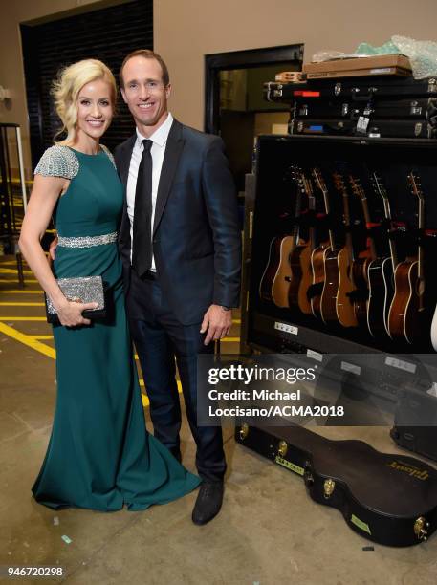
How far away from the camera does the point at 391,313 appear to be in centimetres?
256

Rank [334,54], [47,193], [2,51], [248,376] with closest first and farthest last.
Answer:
[47,193]
[334,54]
[248,376]
[2,51]

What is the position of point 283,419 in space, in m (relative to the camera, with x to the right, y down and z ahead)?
(0.34, 0.67, 2.51)

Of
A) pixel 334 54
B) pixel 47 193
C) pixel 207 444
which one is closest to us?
pixel 47 193

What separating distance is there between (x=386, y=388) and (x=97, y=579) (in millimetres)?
1776

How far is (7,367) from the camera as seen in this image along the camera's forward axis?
341 cm

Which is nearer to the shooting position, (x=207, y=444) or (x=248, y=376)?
(x=207, y=444)

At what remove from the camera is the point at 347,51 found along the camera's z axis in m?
3.48

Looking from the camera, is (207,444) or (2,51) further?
(2,51)

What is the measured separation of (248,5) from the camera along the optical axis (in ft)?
13.3

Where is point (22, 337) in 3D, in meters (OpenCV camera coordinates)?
(-1.63, 0.38, 3.96)

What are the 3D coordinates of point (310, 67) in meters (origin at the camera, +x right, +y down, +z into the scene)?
(0.48, -1.17, 2.47)

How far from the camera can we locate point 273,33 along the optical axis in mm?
3938

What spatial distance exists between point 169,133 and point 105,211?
37cm

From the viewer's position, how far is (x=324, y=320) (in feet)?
9.25

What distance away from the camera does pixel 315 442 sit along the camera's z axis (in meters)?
2.29

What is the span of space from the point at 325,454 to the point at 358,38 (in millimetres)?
2903

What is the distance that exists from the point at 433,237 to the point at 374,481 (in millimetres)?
1238

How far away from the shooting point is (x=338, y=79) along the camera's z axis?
2398 millimetres

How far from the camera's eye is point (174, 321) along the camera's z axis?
6.15 ft

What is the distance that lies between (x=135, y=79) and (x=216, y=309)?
0.87 metres

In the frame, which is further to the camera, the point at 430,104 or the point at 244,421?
the point at 244,421

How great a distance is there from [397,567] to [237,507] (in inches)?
26.1
